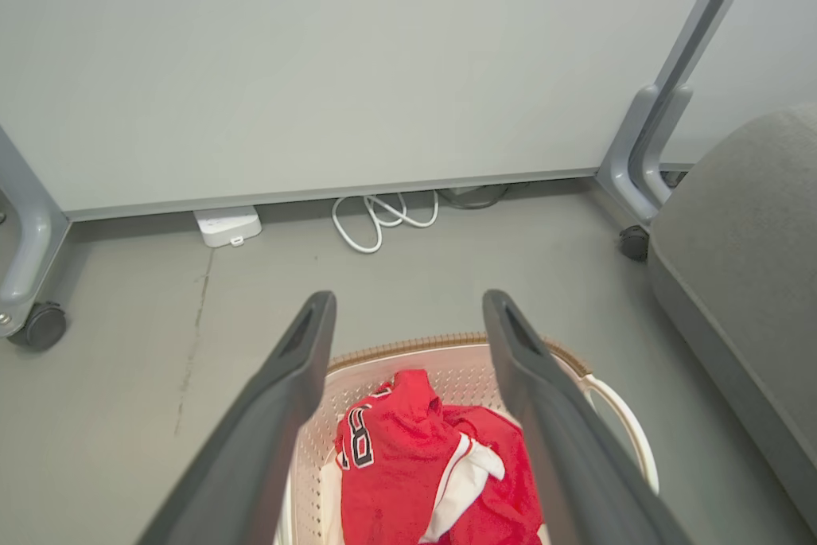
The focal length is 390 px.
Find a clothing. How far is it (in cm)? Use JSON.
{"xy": [441, 514], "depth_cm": 32.7}
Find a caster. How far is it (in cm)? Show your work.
Location: (42, 331)
Opposite edges: (26, 348), (59, 306)
Span in the image = √((59 - 26)² + (348 - 306)²) = 53 px
True span ≈ 6.2 cm
Distance = focal length · true span / span in the image = 390 · 6.2 / 53 = 45.6 cm
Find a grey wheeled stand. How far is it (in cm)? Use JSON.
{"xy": [629, 176], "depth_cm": 77.0}
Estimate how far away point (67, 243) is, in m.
0.61
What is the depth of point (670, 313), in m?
0.56
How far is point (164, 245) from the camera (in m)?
0.63
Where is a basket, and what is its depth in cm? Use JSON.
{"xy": [452, 356], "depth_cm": 39.4}
